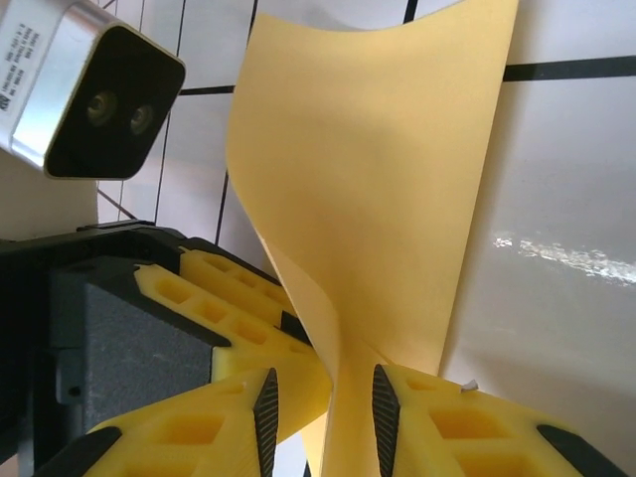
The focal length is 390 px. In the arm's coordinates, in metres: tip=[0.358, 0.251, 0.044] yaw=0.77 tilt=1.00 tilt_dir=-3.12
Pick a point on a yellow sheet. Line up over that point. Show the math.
Yellow sheet: pixel (359, 134)
Going straight down, the gripper lands at: (409, 370)
Error right in the picture ≈ -0.013 m
Error up in the picture ≈ 0.075 m
Picture right, in the arm's axes = (cos(yaw), sin(yaw)) = (cos(0.77), sin(0.77)) = (0.718, 0.696)
Picture up, in the arm's axes = (-sin(yaw), cos(yaw)) = (-0.696, 0.718)
Move = error right × picture right + error up × picture up = -0.013 × (0.718, 0.696) + 0.075 × (-0.696, 0.718) = (-0.062, 0.045) m
Target = tip + move = (0.358, 0.251) + (-0.062, 0.045) = (0.296, 0.296) m
Distance to move = √((-0.062)² + 0.045²) = 0.077 m
Lined up before the move (within 0.02 m)? 0.077 ≥ 0.02, so no
